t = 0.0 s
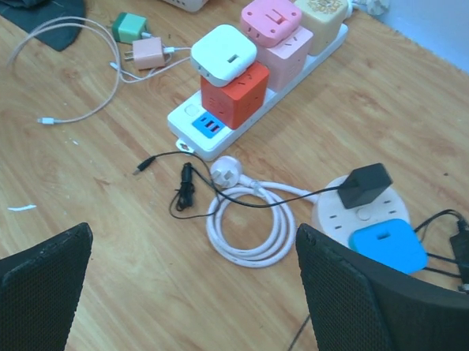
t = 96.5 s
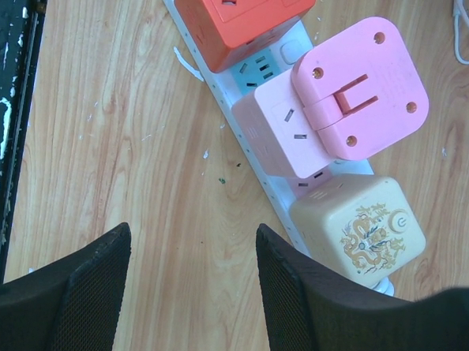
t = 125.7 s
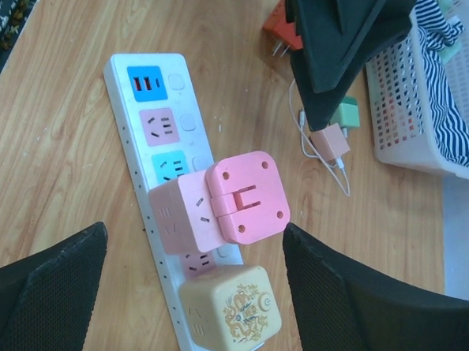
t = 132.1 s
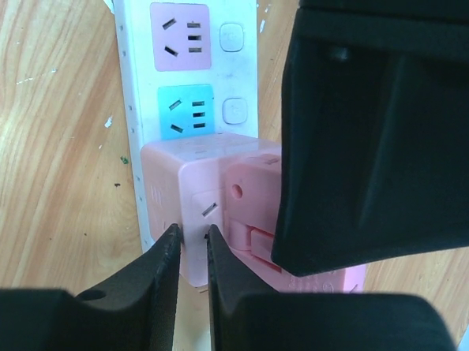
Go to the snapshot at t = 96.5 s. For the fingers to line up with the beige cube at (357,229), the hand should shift 0.10 m right.
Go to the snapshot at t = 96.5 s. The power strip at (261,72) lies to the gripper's right.
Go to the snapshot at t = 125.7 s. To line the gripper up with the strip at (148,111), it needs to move 0.05 m left.
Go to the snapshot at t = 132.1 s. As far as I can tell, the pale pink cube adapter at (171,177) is 0.15 m from the camera.
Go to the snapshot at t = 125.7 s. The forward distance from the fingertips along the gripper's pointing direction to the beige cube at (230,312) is 0.01 m.
